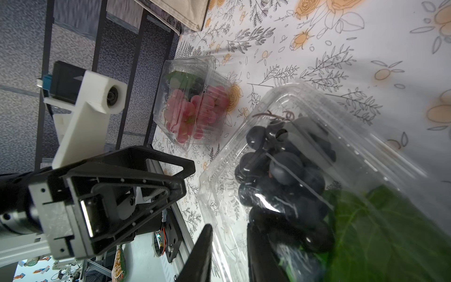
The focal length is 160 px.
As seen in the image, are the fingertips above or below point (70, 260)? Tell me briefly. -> In the image, the fingertips are above point (70, 260).
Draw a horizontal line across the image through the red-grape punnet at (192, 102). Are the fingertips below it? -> Yes.
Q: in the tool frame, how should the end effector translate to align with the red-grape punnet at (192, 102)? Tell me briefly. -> Roughly 51 mm to the left and 35 mm up.
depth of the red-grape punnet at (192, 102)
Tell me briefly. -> Close to 224 mm.
